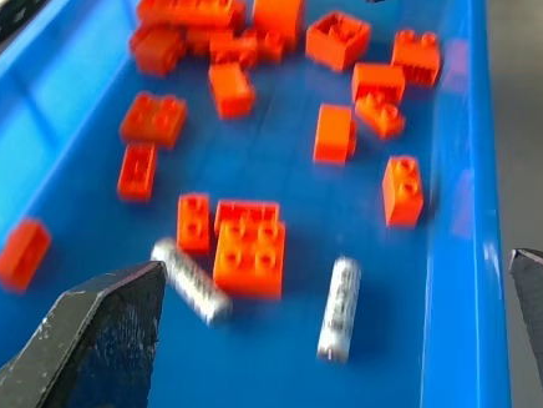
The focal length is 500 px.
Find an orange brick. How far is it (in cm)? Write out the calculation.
Pixel: (401, 186)
Opposite edges: (402, 156), (402, 226)
Size in pixels = 226 - 156 = 70 px
Actual size ≈ 3.5 cm
Distance = focal length · actual size / size in pixels = 500 · 3.5 / 70 = 25.0 cm
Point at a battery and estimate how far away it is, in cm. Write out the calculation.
Pixel: (346, 275)
Opposite edges: (331, 360), (348, 257)
Size in pixels = √((348 - 331)² + (360 - 257)²) = 104 px
Actual size ≈ 4.7 cm
Distance = focal length · actual size / size in pixels = 500 · 4.7 / 104 = 22.6 cm
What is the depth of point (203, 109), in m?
0.298
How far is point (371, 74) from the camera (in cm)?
29.5
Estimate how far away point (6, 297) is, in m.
0.222
